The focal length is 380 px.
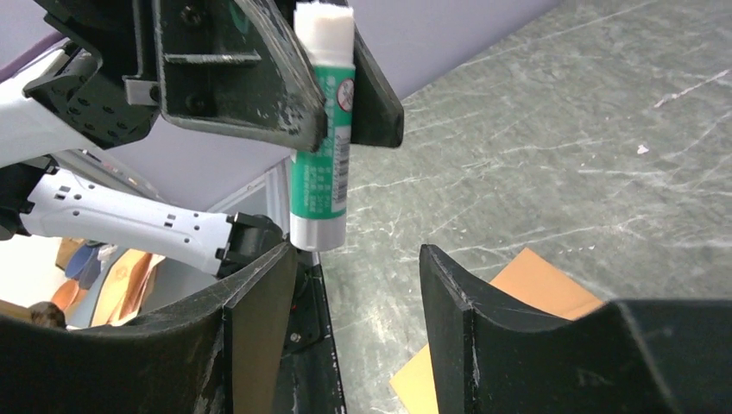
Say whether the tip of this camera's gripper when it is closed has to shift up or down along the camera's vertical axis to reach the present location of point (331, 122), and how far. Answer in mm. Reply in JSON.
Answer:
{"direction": "up", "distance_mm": 43}

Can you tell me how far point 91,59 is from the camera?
0.236 m

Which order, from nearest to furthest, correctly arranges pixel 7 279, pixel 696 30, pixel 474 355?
pixel 474 355, pixel 696 30, pixel 7 279

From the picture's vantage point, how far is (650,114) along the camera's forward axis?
0.445 meters

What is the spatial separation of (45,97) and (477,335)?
12.05 inches

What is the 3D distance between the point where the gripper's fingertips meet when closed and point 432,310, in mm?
45

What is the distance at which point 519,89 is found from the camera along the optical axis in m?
0.565

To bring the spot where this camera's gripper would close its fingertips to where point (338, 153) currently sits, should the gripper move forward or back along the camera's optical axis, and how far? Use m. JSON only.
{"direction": "back", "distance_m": 0.034}

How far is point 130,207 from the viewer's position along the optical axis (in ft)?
1.344

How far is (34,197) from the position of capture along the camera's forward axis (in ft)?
1.221

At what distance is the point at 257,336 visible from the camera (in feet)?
0.326

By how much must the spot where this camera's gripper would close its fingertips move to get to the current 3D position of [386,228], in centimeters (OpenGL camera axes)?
(2.5, -1.6, -39.5)

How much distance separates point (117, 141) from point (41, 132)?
0.198 feet

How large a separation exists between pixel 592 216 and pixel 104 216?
0.529 metres

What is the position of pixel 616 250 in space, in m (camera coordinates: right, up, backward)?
(0.252, -0.047, -0.383)

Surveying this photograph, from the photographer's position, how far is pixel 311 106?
0.097m

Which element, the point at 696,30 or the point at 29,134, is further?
the point at 696,30

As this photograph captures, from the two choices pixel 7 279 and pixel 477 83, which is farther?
pixel 7 279

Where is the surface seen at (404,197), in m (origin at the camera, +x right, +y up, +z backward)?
(0.047, 0.011, -0.560)

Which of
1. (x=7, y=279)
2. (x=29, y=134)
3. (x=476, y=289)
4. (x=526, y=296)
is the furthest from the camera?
(x=7, y=279)

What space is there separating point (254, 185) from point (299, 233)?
681 millimetres

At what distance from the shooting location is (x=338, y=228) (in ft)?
0.416

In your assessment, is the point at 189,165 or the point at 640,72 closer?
the point at 640,72

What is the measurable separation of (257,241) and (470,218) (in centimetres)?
27.2

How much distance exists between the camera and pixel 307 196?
0.392ft

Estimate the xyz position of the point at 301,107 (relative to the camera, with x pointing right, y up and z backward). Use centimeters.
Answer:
(-1.9, 2.6, -9.9)

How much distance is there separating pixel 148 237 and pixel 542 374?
0.451 meters
